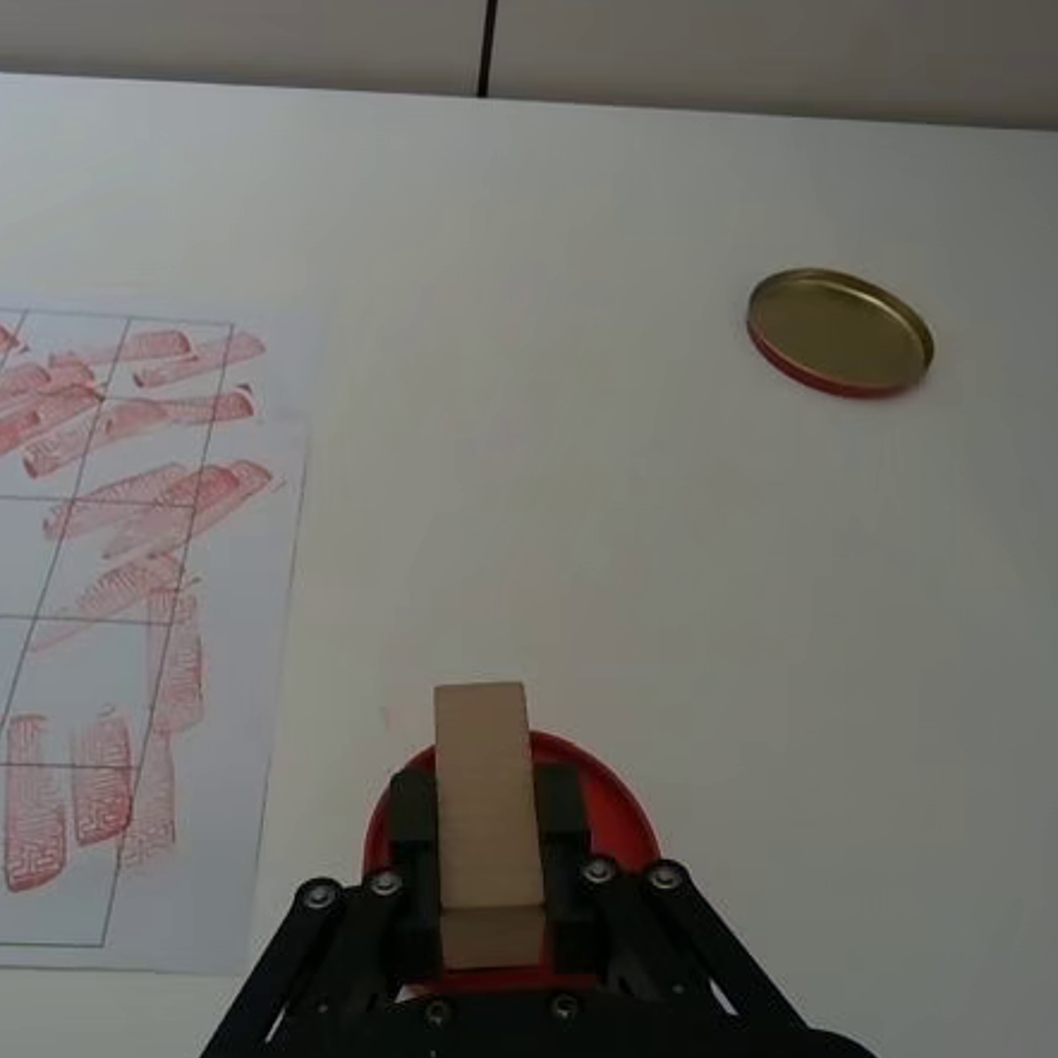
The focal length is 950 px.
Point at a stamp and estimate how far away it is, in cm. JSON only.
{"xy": [487, 817], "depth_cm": 16.0}
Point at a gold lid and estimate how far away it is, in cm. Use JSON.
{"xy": [843, 331], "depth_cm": 33.4}
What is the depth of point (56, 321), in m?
0.298
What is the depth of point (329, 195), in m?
0.354
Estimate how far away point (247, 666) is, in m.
0.231
